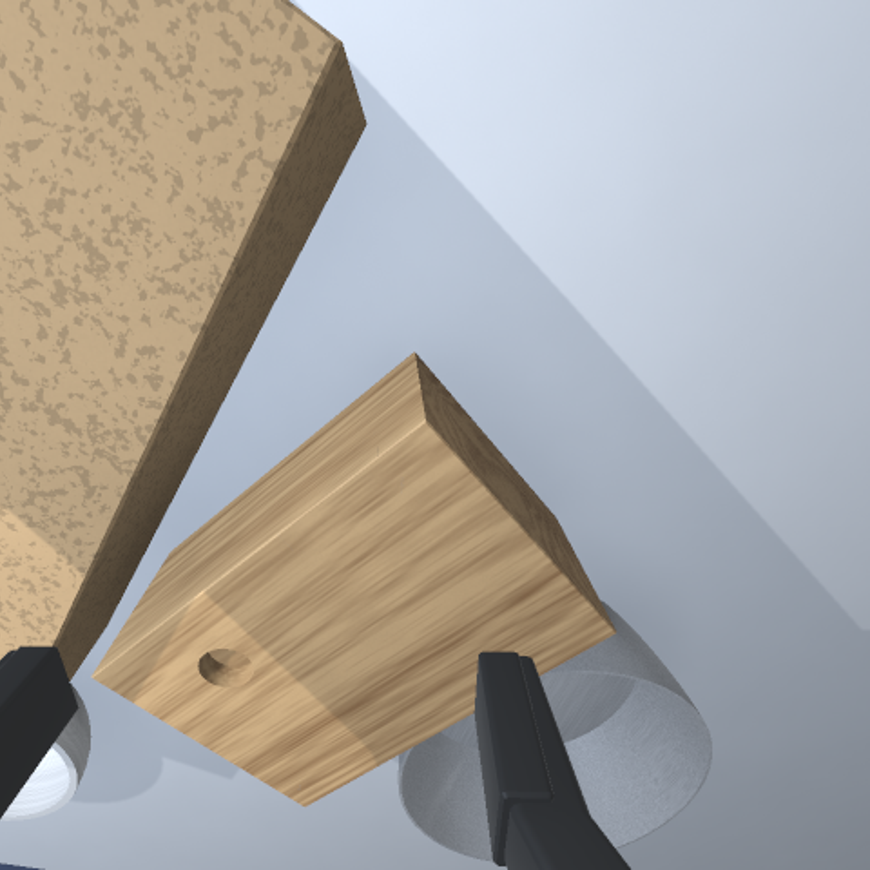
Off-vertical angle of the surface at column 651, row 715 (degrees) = 11
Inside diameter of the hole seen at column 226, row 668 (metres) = 0.019
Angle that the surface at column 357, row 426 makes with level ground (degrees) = 90
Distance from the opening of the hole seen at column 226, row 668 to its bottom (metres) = 0.009
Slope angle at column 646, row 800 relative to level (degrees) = 86
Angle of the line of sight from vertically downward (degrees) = 25
